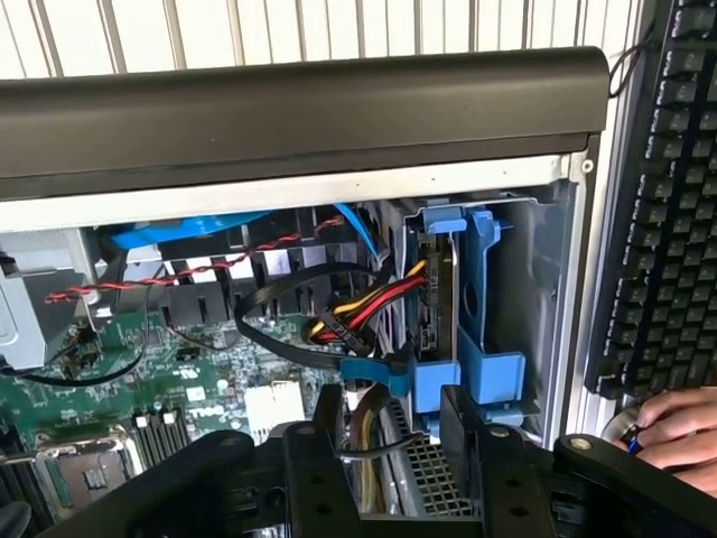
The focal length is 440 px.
pixel (x=481, y=231) vs pixel (x=230, y=315) nearer = pixel (x=481, y=231)
the disk located at (x=439, y=308) depth (from camera) = 8.0 inches
pixel (x=94, y=195) depth value = 6.1 inches
depth at pixel (x=83, y=142) = 5.8 inches
pixel (x=27, y=451) or pixel (x=185, y=74) farther away = pixel (x=27, y=451)
viewer distance to pixel (x=214, y=219) = 6.6 inches
